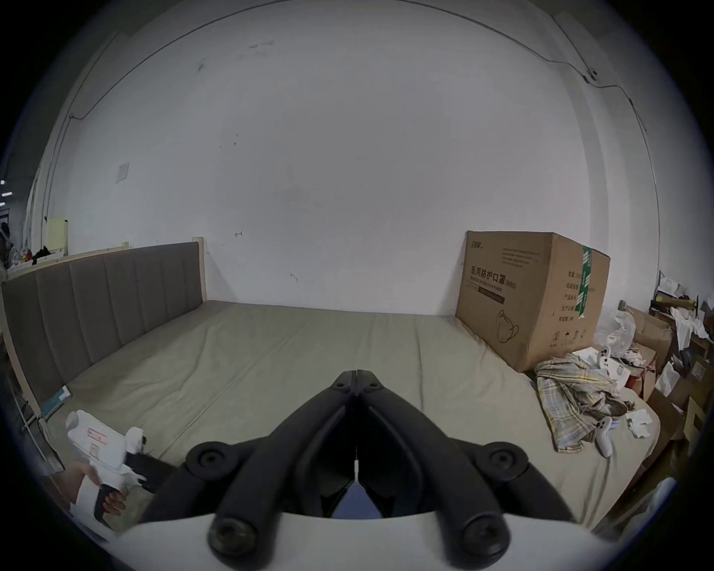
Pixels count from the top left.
Determine whether the surface at x=212, y=370 is positioned at a distance of less than 1 meter from the camera. Answer yes or no.
=> Yes
Estimate the distance between the camera and the surface at x=377, y=178.
=> Roughly 0.975 meters
Guess how far the surface at x=376, y=226 is from the lens.
=> Roughly 1.032 meters
